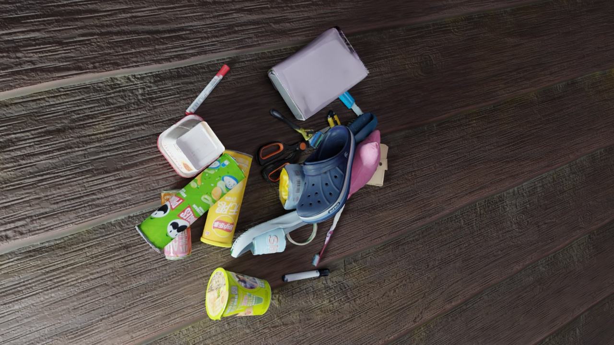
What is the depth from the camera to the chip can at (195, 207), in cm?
90.1
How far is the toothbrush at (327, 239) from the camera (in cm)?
114.5
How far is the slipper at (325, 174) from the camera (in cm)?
99.6
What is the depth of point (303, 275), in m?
1.111
